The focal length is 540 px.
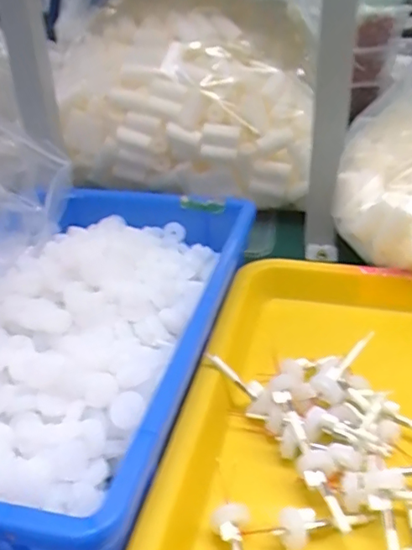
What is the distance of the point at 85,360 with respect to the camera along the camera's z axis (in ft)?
1.101

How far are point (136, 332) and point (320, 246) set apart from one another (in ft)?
0.856

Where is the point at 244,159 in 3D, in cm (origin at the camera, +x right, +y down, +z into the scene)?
(4.1, -12.2, 56.5)

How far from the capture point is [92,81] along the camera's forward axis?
58.7 cm

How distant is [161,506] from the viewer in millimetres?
266

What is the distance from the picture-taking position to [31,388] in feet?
1.076

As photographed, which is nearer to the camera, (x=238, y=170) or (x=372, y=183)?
(x=372, y=183)

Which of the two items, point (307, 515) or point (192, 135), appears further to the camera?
point (192, 135)

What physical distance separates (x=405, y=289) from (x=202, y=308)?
0.187m

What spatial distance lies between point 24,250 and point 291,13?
1.472 feet

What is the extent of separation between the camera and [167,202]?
53.2 cm

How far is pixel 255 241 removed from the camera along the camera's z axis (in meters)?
0.562

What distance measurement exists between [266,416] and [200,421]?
4.6 centimetres

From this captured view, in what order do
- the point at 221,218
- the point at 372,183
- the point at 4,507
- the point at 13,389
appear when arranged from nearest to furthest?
the point at 4,507, the point at 13,389, the point at 372,183, the point at 221,218

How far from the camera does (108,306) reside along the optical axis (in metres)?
0.376

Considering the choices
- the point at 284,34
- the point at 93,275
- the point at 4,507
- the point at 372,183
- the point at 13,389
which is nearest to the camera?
the point at 4,507

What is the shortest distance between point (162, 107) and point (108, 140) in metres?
0.076

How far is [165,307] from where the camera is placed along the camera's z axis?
38.4 centimetres

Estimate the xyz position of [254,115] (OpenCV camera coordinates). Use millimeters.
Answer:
(53, -173, 580)

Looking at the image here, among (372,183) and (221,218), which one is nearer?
(372,183)

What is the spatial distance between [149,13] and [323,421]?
19.30 inches

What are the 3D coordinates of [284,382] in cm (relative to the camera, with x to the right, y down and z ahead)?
(5.0, 6.8, 33.9)

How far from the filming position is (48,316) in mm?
384
